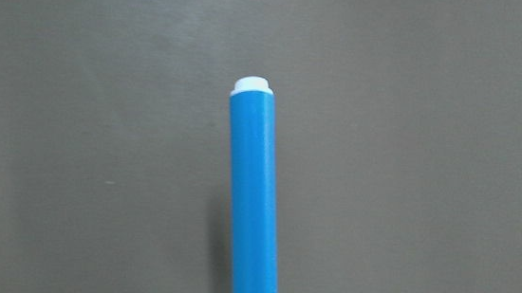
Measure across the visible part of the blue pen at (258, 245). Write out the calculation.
True size: about 1.5 cm
Edges: (233, 246), (276, 245)
Size in the image = sqrt((276 - 233)^2 + (246 - 245)^2) = 43 px
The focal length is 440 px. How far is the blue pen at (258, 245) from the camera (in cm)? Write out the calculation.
Distance = focal length * true size / size in the image = 440 * 1.5 / 43 = 15.3 cm
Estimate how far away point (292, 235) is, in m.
0.238
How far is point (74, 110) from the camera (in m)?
0.235
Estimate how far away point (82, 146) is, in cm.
23.3
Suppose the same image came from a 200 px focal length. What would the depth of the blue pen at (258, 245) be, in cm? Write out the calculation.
Distance = focal length * true size / size in the image = 200 * 1.5 / 43 = 7.0 cm
